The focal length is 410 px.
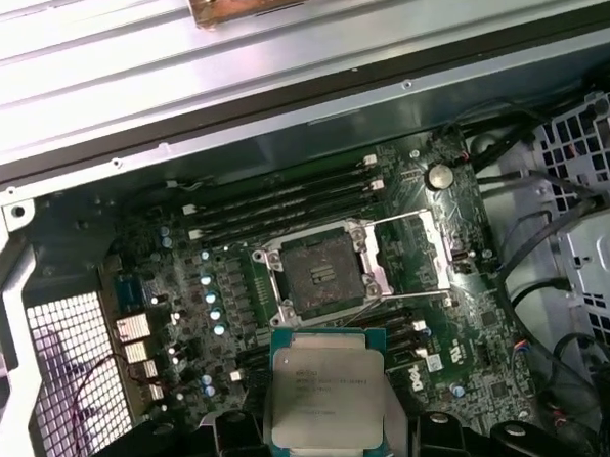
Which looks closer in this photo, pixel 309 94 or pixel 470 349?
pixel 309 94

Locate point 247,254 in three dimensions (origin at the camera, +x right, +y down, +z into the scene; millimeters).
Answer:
(-47, 21, 331)

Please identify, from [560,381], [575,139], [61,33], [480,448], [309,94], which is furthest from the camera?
[61,33]

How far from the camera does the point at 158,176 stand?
257 millimetres

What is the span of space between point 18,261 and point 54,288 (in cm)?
4.7

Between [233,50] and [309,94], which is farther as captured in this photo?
[233,50]

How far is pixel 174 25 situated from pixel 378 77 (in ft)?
0.839

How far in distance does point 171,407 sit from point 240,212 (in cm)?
16.6

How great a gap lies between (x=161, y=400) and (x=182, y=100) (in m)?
0.251

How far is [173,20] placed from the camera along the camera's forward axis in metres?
0.358

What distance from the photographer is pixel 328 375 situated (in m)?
0.152

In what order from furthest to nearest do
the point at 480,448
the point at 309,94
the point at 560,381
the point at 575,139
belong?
the point at 560,381 > the point at 575,139 > the point at 309,94 > the point at 480,448

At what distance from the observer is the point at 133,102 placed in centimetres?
35.5

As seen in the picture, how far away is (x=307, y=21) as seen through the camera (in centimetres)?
35.9

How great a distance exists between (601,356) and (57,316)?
0.412 metres

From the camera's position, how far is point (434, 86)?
0.605 ft

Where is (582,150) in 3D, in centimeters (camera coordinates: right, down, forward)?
(20.3, -5.7, 29.4)

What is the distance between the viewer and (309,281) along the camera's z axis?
328 mm

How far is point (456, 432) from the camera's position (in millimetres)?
103

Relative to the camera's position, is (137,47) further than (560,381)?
Yes

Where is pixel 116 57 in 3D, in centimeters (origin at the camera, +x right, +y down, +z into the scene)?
(-16.7, -15.2, 35.7)

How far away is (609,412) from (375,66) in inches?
11.12

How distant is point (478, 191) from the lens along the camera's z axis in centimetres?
33.4
